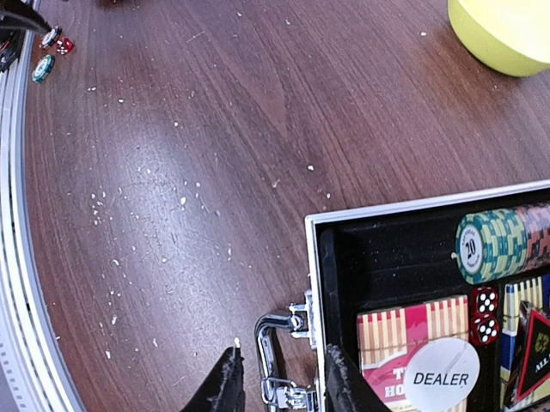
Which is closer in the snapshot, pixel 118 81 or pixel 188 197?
pixel 188 197

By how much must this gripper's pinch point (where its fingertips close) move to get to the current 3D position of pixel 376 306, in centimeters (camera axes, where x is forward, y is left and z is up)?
(5.5, -5.2, -0.2)

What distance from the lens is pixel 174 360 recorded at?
0.589 feet

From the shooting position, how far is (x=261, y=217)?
187 mm

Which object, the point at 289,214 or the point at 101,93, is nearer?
the point at 289,214

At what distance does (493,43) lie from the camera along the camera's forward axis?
0.446ft

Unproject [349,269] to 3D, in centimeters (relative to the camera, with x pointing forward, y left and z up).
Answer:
(15.1, -3.8, -3.5)

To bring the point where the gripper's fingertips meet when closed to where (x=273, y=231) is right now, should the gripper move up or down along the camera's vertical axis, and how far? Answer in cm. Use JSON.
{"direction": "up", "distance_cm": 3.7}

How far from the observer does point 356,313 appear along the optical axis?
0.478ft

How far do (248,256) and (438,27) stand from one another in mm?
239

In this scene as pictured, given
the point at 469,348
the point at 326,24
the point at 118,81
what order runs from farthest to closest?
the point at 118,81 → the point at 326,24 → the point at 469,348

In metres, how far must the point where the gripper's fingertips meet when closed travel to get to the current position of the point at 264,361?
0.084

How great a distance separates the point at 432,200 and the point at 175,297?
0.570 feet

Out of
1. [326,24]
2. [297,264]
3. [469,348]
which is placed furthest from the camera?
[326,24]

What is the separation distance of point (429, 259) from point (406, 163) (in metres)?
0.064

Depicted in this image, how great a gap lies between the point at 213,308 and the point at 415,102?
0.654 ft

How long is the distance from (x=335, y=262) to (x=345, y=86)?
4.98 inches

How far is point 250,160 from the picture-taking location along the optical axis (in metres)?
0.195

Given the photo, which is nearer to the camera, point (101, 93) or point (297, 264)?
point (297, 264)

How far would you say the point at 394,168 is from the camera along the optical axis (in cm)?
17.8

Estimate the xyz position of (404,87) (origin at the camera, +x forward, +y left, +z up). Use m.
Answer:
(0.186, -0.090, 0.084)

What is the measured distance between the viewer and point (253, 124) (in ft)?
0.654

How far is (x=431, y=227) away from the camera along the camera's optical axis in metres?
0.158

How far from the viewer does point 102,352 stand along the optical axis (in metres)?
0.189

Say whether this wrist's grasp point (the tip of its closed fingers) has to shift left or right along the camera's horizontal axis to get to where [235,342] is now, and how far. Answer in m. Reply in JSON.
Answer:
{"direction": "left", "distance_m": 0.030}

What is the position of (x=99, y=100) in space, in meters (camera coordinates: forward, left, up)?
(0.232, 0.173, 0.099)

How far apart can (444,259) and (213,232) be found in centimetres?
15.0
